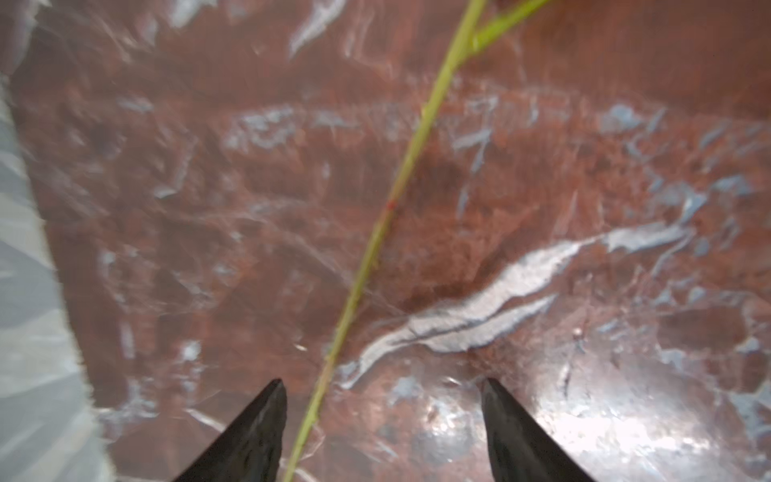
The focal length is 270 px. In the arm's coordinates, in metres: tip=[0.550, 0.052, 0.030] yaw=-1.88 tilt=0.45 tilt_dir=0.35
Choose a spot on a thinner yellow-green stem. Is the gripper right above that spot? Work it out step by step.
Thinner yellow-green stem: at (459, 45)
Spot straight below the gripper: (391, 374)
Error right in the image ~ 0.023 m
Error up in the image ~ 0.107 m
Image right, in the arm's axes = (cos(yaw), sin(yaw)) = (cos(-1.88), sin(-1.88)) = (-0.304, -0.953)
Image up, in the arm's axes = (-sin(yaw), cos(yaw)) = (0.953, -0.304)
Move = error right * image right + error up * image up = 0.023 * (-0.304, -0.953) + 0.107 * (0.953, -0.304) = (0.095, -0.054) m
Goal = tip + move = (0.550, 0.052) + (0.095, -0.054) = (0.645, -0.002) m
Distance to move = sqrt(0.095**2 + (-0.054)**2) = 0.109 m
Lined up (within 0.02 m)? 0.109 >= 0.02, so no
